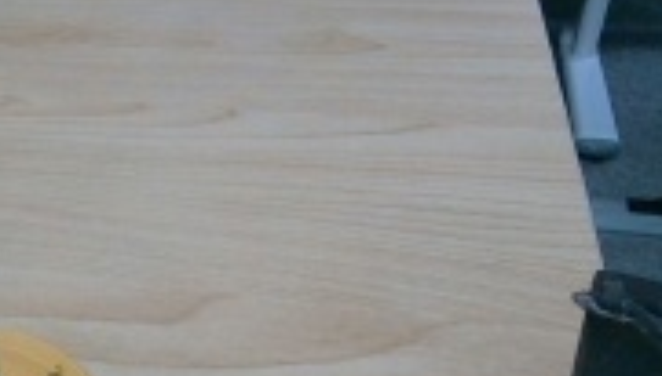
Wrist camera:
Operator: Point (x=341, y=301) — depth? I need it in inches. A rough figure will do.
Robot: About 8 inches.
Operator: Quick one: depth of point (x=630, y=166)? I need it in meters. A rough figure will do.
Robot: About 1.39 meters.
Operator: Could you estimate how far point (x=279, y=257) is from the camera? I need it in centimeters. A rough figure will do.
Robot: About 21 centimeters.
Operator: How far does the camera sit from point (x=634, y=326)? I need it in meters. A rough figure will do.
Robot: About 0.09 meters.
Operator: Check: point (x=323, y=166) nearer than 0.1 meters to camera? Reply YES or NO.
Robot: NO.
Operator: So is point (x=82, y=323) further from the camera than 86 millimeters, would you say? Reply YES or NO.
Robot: YES.
